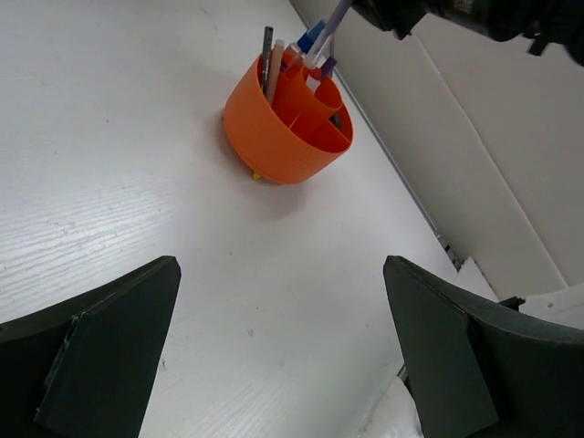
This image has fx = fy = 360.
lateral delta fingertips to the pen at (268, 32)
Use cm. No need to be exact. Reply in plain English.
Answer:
Probably 2cm left.
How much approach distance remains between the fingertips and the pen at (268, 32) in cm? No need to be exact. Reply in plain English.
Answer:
Estimated 32cm.
